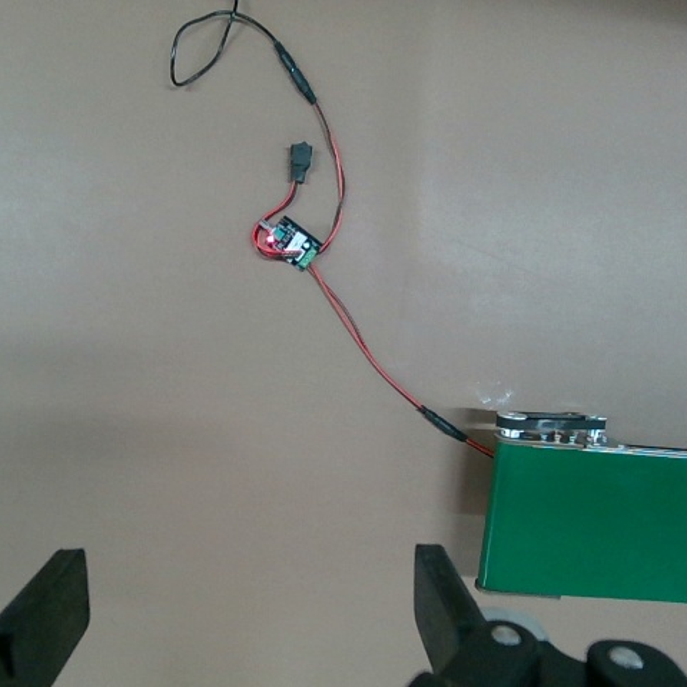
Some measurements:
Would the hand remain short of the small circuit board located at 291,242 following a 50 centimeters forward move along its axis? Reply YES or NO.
NO.

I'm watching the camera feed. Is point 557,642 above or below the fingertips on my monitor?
Below.

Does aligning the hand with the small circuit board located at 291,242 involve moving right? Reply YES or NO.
YES.

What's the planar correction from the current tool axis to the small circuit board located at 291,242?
1.1 centimeters to the right and 13.4 centimeters up.

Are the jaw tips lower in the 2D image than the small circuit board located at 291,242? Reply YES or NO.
YES.

